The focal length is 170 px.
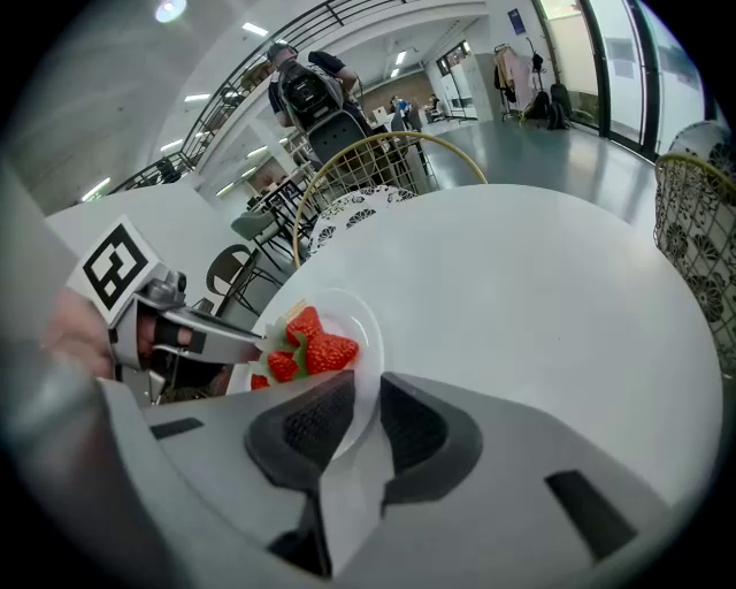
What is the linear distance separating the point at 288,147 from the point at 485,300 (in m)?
5.137

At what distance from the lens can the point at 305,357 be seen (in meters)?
0.123

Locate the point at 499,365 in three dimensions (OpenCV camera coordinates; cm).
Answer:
(7.7, 4.3, 8.2)

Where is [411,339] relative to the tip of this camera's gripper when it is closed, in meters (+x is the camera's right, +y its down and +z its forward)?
(0.038, -0.018, 0.012)

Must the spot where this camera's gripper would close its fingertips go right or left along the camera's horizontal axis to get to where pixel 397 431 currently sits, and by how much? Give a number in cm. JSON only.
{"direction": "right", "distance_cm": 2.4}

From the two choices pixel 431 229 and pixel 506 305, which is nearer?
pixel 506 305

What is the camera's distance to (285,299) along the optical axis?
8.91 inches

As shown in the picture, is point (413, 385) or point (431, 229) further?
point (431, 229)

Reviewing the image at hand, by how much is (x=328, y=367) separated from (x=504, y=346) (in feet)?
0.385

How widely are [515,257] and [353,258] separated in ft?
0.539

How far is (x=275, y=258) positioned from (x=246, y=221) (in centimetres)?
89.4

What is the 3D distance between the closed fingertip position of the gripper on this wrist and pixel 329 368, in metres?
0.024

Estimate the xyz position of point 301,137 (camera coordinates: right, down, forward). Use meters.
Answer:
(-1.548, -3.663, 3.203)

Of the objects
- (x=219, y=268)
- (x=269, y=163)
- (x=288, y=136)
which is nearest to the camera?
(x=219, y=268)

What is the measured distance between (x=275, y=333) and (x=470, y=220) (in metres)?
0.213

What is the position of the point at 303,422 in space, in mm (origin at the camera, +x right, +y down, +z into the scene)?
(-27, 56, 61)

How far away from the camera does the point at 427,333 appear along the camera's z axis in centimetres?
11.6

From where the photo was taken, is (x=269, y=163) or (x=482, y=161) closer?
(x=482, y=161)

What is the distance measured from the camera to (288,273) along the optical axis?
1.874 m

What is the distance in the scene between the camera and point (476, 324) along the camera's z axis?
102mm

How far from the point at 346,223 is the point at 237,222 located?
1.682 metres

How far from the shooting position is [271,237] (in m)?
1.751

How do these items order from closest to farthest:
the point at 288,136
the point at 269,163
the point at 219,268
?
the point at 219,268
the point at 288,136
the point at 269,163

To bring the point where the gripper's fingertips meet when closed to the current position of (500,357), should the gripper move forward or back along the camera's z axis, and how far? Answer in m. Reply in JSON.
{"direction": "back", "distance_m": 0.023}

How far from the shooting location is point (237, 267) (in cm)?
159.7

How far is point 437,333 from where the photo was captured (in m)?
0.112

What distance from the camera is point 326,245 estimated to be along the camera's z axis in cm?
26.1
